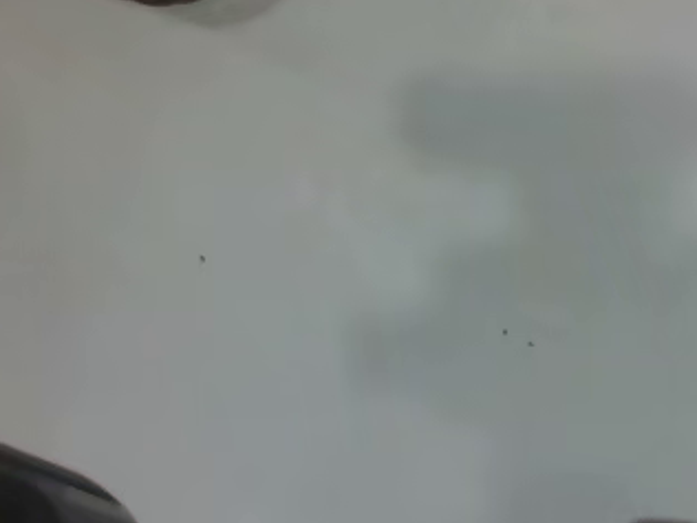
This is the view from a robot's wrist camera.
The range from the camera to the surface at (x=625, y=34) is forty-five centimetres.
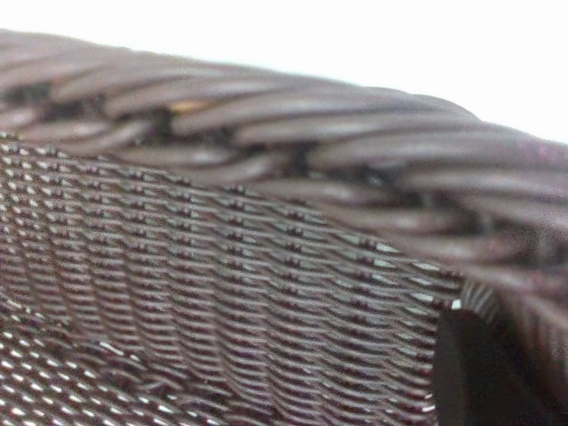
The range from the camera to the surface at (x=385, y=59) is twenty-one centimetres.
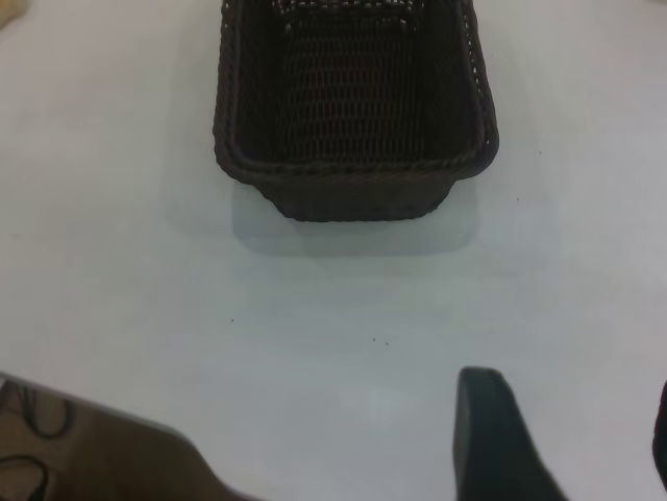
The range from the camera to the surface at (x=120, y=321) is forty-seven centimetres.
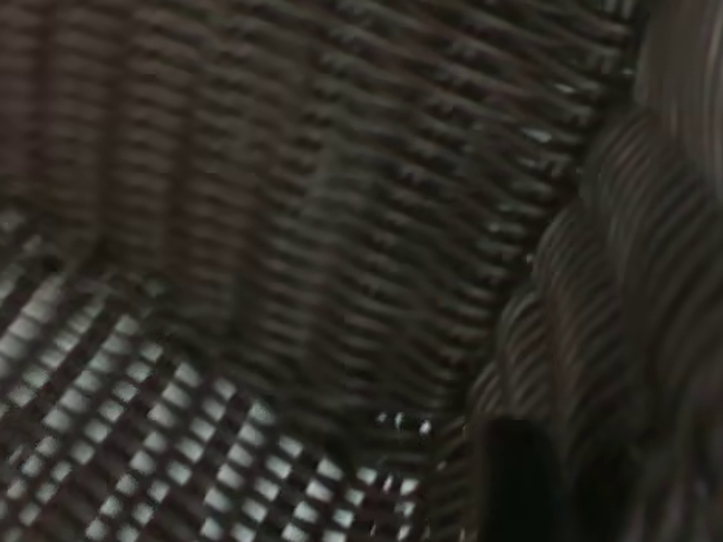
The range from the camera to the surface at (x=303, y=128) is twenty-two centimetres.
